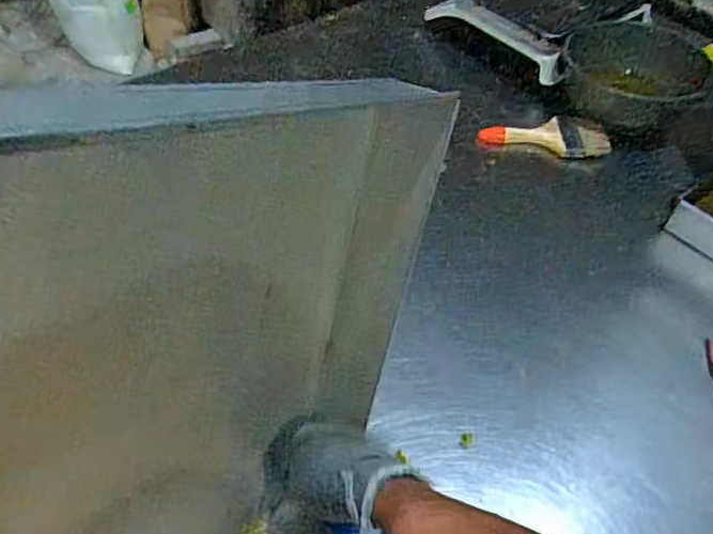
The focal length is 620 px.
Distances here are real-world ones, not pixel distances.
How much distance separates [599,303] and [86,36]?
93.34 inches

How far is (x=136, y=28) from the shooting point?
8.238 ft

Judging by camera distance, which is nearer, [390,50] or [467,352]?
[467,352]

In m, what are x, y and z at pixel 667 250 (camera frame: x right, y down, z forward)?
(0.466, -0.025, 0.937)

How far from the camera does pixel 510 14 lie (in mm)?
1211

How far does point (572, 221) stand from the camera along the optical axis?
0.946m

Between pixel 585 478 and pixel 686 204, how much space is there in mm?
471

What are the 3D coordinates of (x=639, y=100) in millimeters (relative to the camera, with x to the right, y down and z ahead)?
(470, -276, 1035)

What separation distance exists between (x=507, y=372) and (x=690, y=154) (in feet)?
1.509

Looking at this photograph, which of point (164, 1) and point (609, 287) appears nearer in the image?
point (609, 287)

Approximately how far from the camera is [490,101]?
4.246 ft

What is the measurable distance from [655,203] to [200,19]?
6.896 ft

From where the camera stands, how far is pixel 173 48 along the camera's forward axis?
2588 mm

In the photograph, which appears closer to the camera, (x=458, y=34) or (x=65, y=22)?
(x=458, y=34)

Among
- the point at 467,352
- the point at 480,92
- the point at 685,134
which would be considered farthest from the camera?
the point at 480,92

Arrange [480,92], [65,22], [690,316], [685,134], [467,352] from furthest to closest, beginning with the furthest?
1. [65,22]
2. [480,92]
3. [685,134]
4. [690,316]
5. [467,352]

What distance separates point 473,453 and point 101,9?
2375 mm

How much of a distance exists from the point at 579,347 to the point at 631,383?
74 millimetres

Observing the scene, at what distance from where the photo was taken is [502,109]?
1277 millimetres

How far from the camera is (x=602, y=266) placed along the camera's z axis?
907mm

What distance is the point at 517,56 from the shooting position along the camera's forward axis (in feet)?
4.020

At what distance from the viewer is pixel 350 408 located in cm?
59.9

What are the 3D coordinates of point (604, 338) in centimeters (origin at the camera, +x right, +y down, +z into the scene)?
(32.8, 9.4, 82.6)
